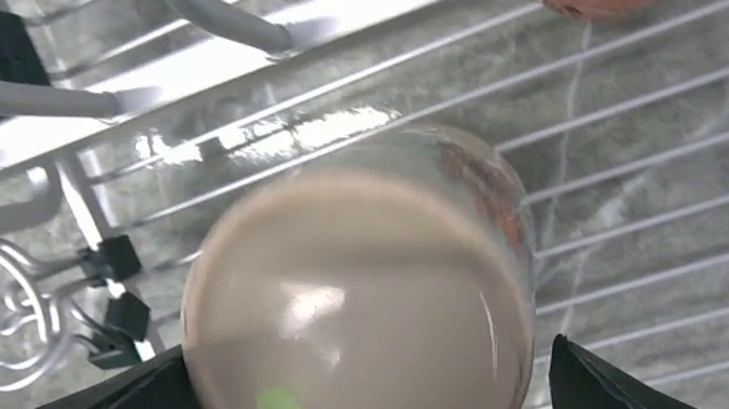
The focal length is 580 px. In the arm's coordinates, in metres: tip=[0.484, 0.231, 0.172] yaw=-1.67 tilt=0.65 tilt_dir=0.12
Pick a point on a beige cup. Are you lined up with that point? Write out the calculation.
Beige cup: at (357, 298)
Going straight down, the gripper lands at: (380, 354)
Gap right in the picture ≈ 0.002 m
Gap up in the picture ≈ 0.023 m
Picture right, in the arm's axes = (cos(yaw), sin(yaw)) = (cos(-1.67), sin(-1.67)) = (-0.099, -0.995)
Picture up, in the arm's axes = (-sin(yaw), cos(yaw)) = (0.995, -0.099)
Move = gap right × picture right + gap up × picture up = 0.002 × (-0.099, -0.995) + 0.023 × (0.995, -0.099) = (0.023, -0.004) m
Target = tip + move = (0.484, 0.231) + (0.023, -0.004) = (0.507, 0.227) m
Distance to move = √(0.023² + (-0.004)²) = 0.023 m
Lined up (within 0.02 m)? 0.023 ≥ 0.02, so no
